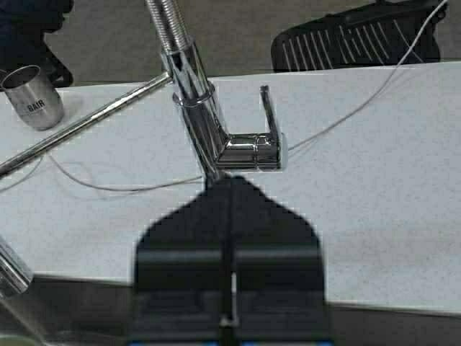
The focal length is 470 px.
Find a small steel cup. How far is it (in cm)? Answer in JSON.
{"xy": [32, 97], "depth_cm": 83.0}
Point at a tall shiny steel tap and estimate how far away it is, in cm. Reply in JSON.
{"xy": [209, 130], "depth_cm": 42.3}
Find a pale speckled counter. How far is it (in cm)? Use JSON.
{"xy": [374, 188], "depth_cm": 60.5}
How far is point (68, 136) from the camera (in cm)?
36.1
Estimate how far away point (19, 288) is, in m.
0.424
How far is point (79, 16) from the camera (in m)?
3.232
